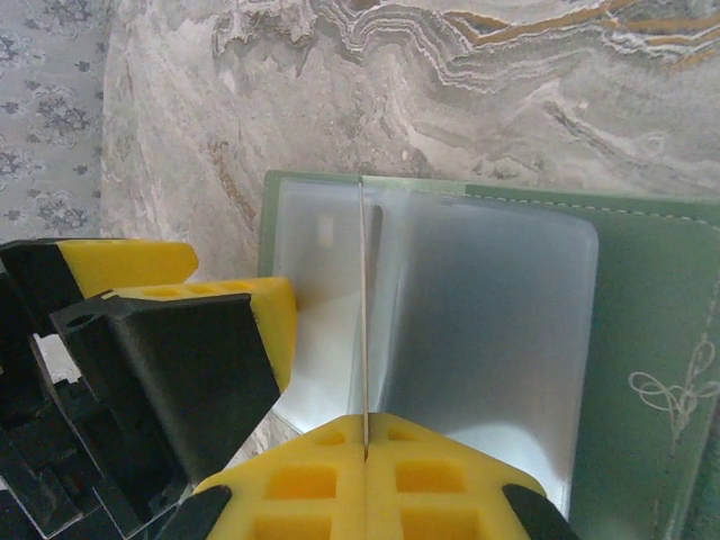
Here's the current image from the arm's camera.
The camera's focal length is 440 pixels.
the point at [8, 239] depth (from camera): 493 millimeters
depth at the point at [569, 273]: 97 millimeters
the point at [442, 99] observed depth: 122 millimeters
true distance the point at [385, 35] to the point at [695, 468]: 137 millimeters
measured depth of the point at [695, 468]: 80 millimeters
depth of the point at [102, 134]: 470 millimeters
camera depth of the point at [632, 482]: 88 millimeters
